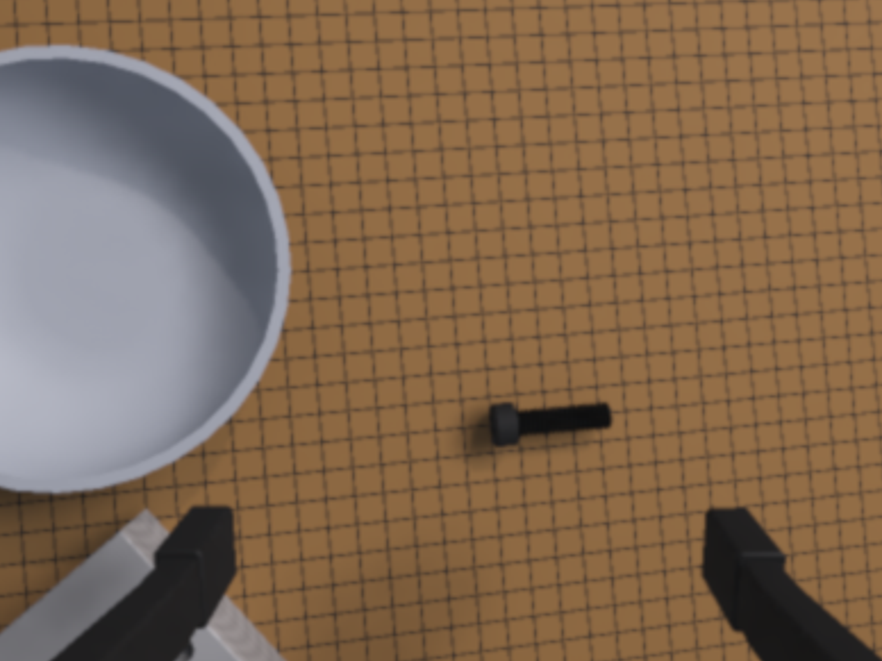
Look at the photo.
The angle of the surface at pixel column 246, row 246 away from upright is 48°.
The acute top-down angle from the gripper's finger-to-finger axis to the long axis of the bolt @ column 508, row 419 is 4°.
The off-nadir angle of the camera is 5°.
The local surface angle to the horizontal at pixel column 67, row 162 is 22°.
